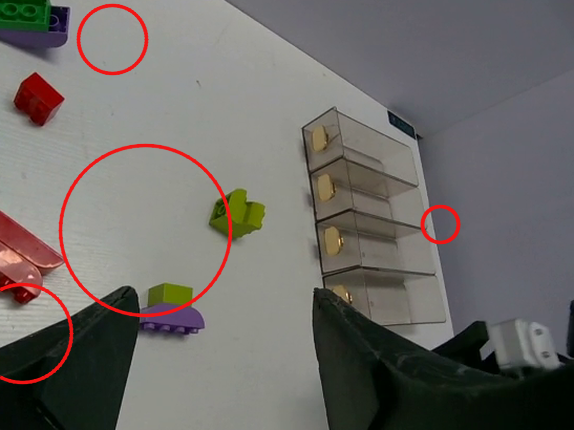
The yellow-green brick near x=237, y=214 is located 12.6 in from the end effector's fingertips.
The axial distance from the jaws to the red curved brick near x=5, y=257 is 4.2 in.
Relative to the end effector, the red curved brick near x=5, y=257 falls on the left.
